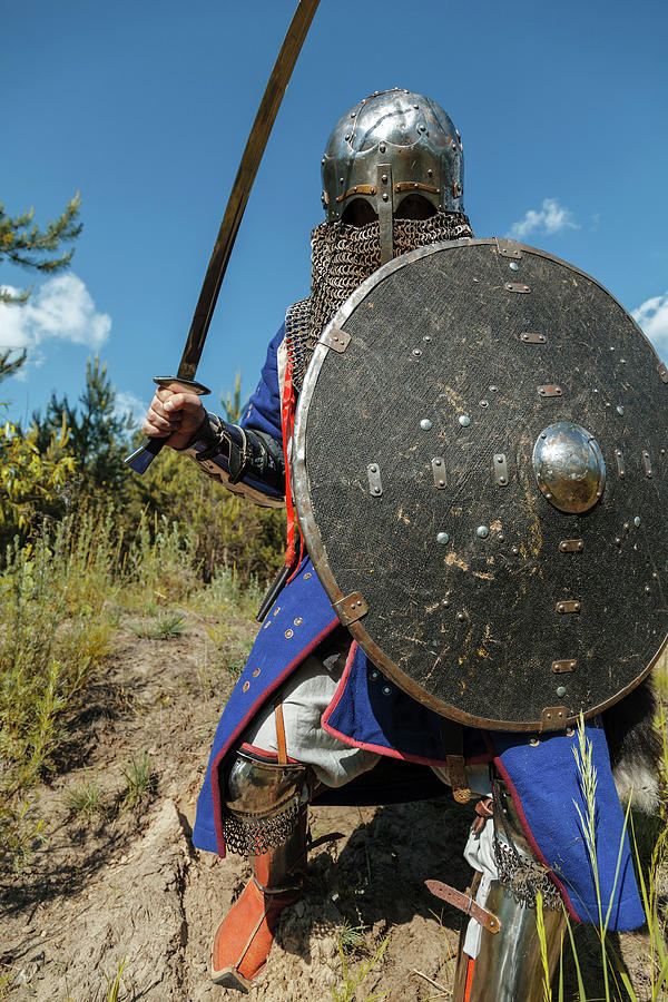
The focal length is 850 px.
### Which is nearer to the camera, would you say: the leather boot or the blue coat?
blue coat

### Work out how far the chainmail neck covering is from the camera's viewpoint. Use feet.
4

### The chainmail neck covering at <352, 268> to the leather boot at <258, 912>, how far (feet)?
3

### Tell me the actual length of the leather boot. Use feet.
1

